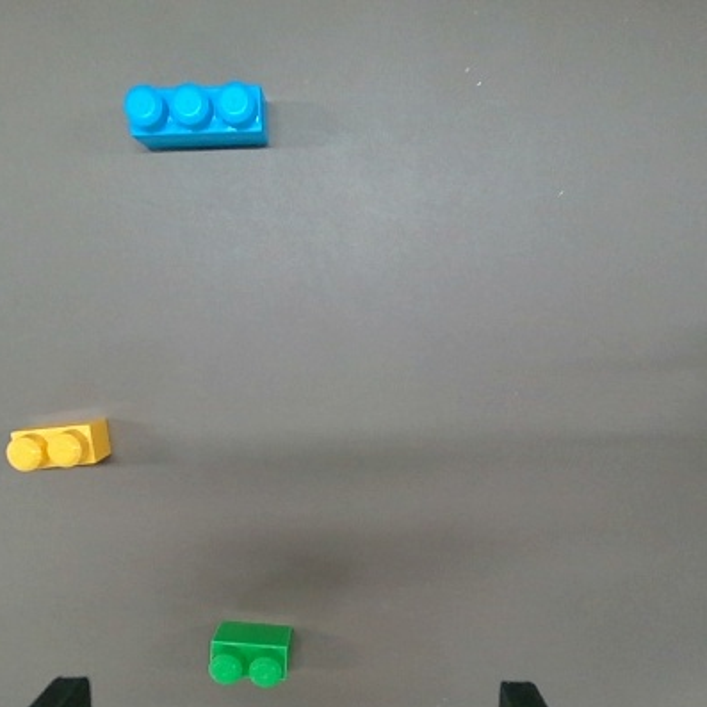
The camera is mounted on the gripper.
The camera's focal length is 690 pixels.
Question: Scanning the image from right to left, is the blue brick near (x=184, y=116) passed before the yellow block near (x=61, y=446)?
Answer: yes

Question: Is the x-value of the yellow block near (x=61, y=446) larger than that of the blue brick near (x=184, y=116) in the image?
Answer: no

